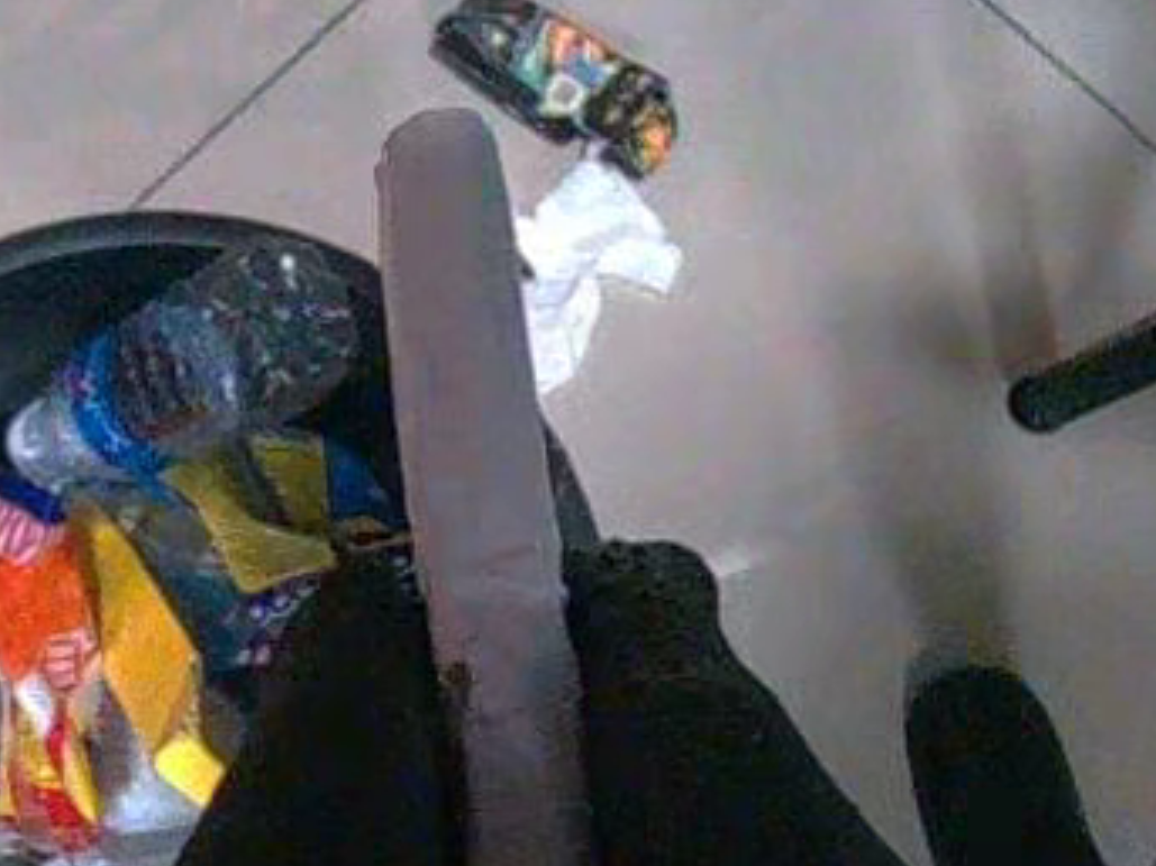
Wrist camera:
The span of the bottle from edge to edge is 0.045 m.
The z-distance from the camera to the bottle is 0.388 m.
distance from the white tissue seen at (594, 230) to the bottle seen at (244, 348) is roughly 0.321 m
